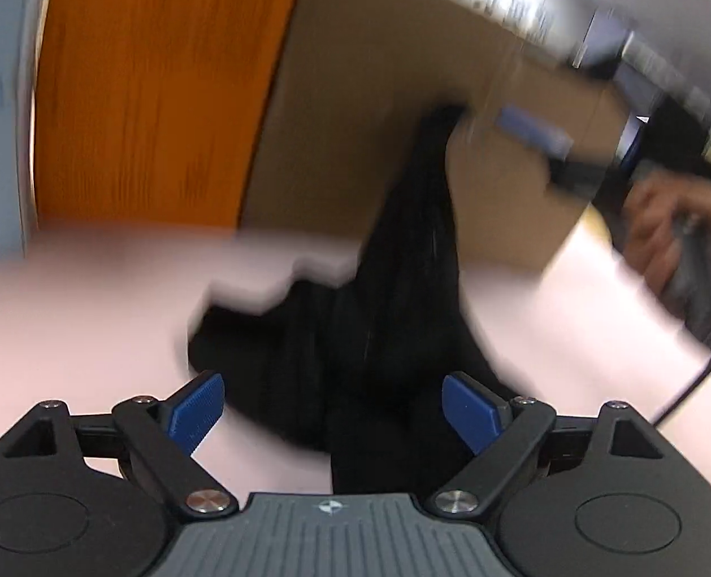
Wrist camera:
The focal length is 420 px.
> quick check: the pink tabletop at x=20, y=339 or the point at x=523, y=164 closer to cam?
the pink tabletop at x=20, y=339
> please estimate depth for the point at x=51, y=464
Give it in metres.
0.059 m
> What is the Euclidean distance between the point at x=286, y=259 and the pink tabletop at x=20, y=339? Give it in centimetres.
27.3 cm
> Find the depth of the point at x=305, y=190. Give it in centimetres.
42.0 cm
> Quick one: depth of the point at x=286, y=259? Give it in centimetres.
43.8 cm
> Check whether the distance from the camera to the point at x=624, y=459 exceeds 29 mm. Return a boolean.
true
